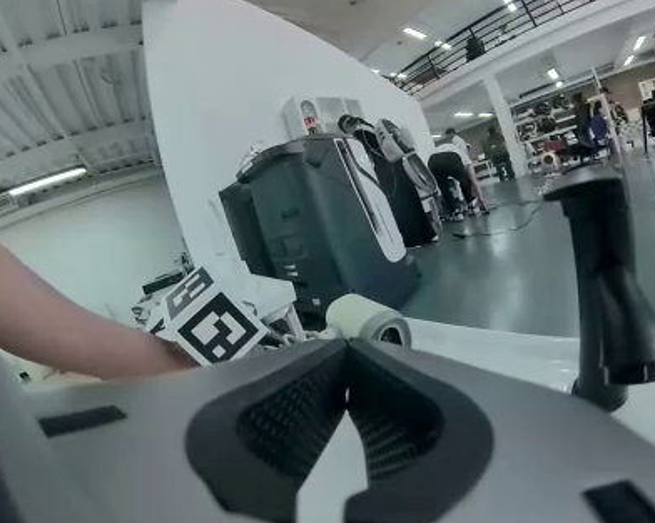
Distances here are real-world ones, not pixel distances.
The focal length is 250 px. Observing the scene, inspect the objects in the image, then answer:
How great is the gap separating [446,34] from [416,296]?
9.01 metres

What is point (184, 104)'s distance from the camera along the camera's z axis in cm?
119.4

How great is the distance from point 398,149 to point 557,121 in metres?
4.32

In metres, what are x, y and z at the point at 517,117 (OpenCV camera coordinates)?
(3.978, -2.897, 3.867)

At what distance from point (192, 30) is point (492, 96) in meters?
5.42

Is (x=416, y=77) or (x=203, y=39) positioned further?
(x=416, y=77)

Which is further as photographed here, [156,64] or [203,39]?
[203,39]

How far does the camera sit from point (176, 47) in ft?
3.60

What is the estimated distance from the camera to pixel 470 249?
5.944 feet

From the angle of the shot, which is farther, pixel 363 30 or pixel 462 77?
pixel 363 30

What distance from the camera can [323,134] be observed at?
1.17 metres

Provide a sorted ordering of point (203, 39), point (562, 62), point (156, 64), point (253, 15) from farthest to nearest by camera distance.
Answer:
point (562, 62)
point (253, 15)
point (203, 39)
point (156, 64)

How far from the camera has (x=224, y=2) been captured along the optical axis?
6.467 feet

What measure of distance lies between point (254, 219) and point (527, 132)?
18.545 ft

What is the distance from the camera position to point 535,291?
0.97 m

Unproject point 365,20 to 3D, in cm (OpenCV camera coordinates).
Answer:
(93.3, -679.4, 516.3)

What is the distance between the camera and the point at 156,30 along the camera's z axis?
3.290ft

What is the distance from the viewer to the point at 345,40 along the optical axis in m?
5.97

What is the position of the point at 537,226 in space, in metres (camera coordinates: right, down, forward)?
(1.694, -0.225, 1.640)

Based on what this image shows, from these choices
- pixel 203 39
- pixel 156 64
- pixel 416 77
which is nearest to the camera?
pixel 156 64

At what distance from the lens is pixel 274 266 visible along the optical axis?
1.45 meters

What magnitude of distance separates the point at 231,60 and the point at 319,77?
3.708 feet

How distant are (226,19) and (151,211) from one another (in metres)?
3.21
